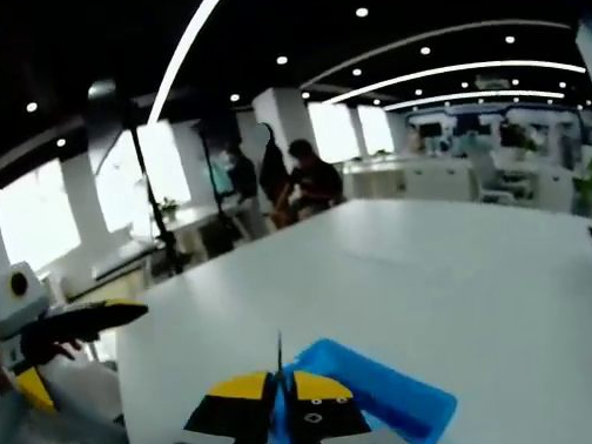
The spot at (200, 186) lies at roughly 410.5 cm from the camera.
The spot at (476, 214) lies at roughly 67.8 cm from the camera.
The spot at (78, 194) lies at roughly 286.9 cm from the camera.
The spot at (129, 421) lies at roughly 19.4 cm from the camera.
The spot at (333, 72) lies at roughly 371.0 cm from the camera.
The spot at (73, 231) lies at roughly 283.0 cm from the camera.
